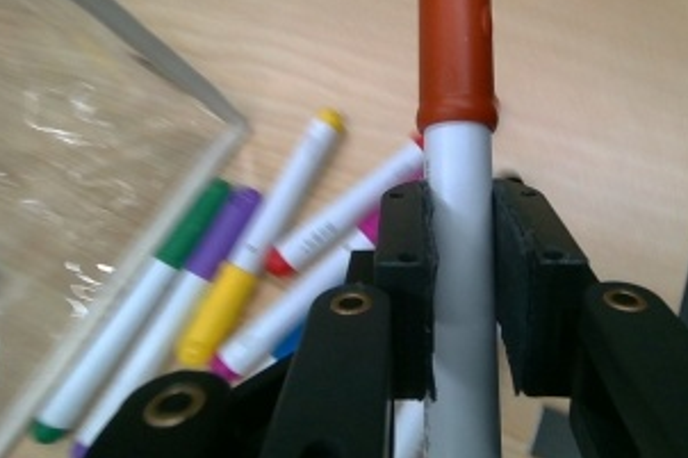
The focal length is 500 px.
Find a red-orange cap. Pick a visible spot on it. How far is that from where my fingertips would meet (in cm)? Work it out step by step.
Where the fingertips would meet: pixel (457, 215), depth ≈ 11.2 cm
Red-orange cap: pixel (459, 112), depth ≈ 10.7 cm
Ahead = object depth - fingertip depth = 10.7 - 11.2 = -0.5 cm
Right of the fingertips ≈ 0.0 cm
Down from the fingertips ≈ -2.3 cm
Distance = √(ahead² + right² + down²) = √((-0.5)² + 0.0² + (-2.3)²) = 2.4 cm
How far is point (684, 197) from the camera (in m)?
0.23
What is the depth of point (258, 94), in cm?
27.6
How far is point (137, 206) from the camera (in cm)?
25.8
